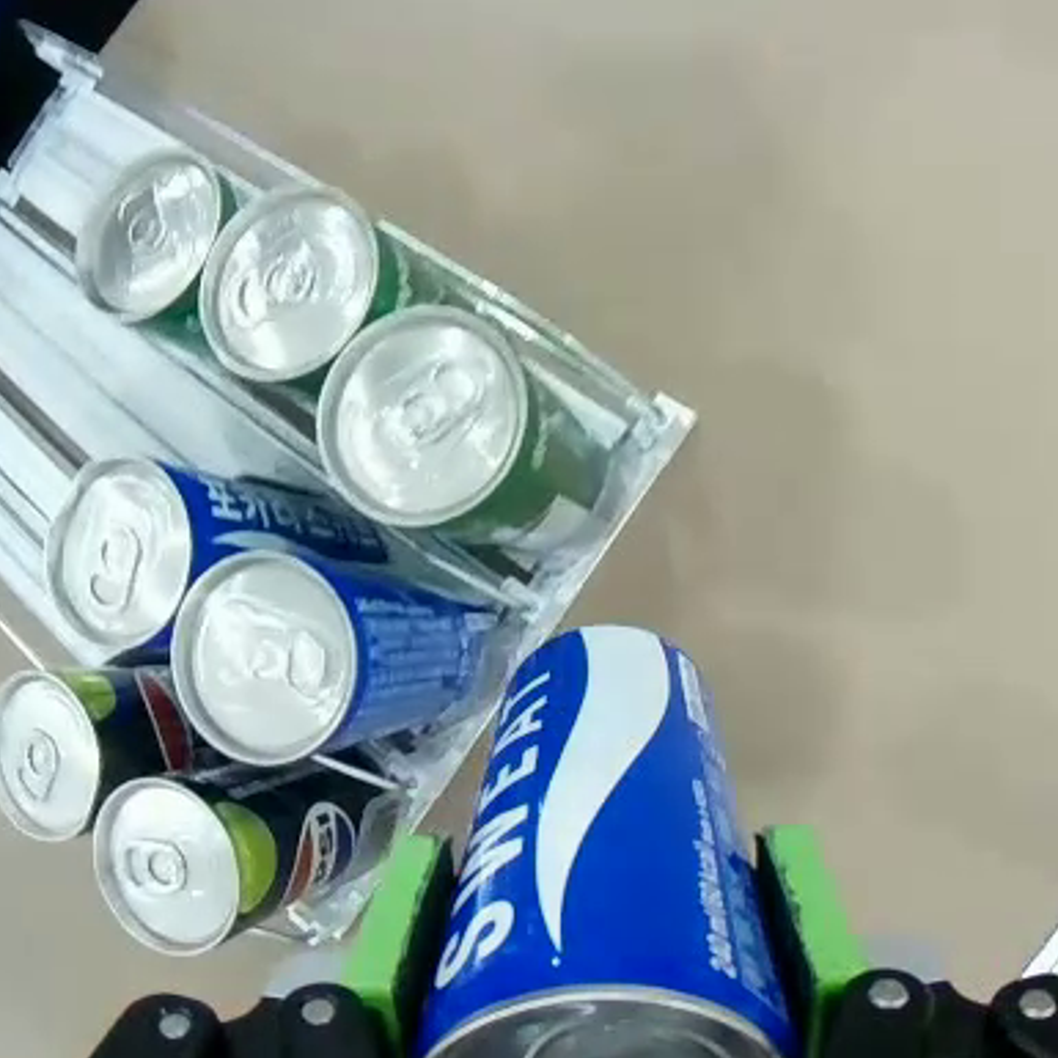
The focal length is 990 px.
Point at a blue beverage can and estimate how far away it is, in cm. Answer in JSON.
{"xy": [608, 1048], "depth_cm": 10.2}
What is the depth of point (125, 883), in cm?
25.4
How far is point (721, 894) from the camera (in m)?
0.122
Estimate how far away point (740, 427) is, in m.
0.357
